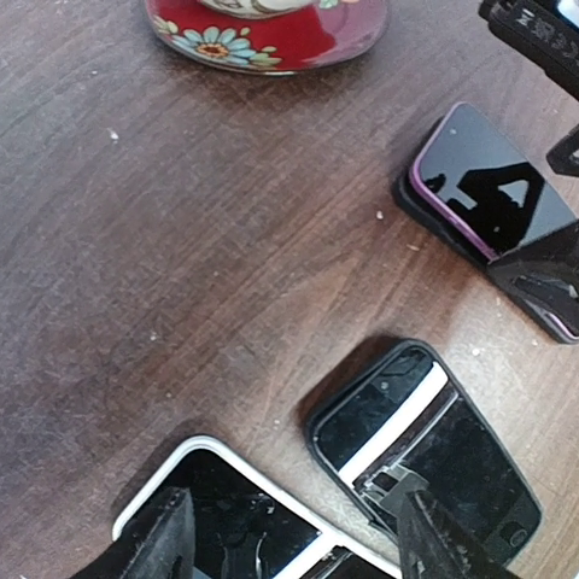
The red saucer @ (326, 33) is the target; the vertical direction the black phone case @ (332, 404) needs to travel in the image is up.
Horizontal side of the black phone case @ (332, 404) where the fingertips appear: left
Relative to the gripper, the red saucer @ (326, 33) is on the right.
